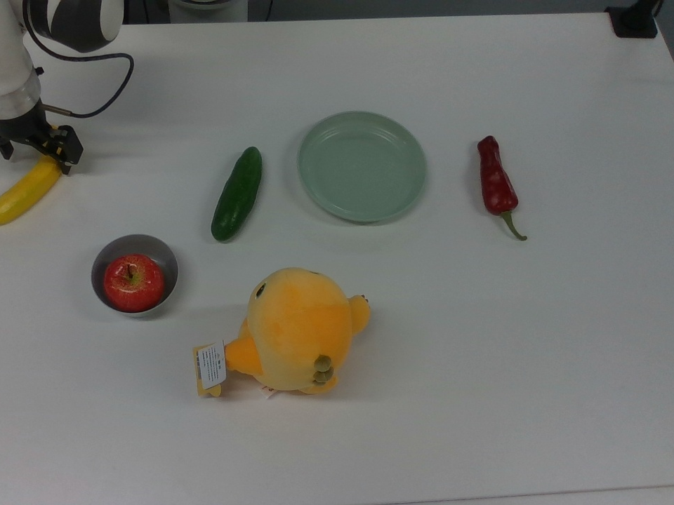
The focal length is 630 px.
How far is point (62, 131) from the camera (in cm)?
86.5
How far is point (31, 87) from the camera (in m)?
0.77
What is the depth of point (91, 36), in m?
0.72
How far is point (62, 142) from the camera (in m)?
0.86
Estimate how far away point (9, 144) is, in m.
0.95
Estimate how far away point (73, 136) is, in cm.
88.1
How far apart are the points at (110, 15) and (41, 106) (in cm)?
18.1
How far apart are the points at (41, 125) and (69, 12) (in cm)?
19.2
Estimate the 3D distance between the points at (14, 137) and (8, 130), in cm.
1.8
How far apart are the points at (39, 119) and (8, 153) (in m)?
0.15
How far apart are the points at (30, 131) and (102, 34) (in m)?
0.19
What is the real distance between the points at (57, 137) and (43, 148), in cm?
3.1
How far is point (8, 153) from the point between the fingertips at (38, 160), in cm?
4.4
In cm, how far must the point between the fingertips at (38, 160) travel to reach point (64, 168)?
5.4
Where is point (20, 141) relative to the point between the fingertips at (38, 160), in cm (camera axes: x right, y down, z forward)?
-0.3, -1.8, -6.7
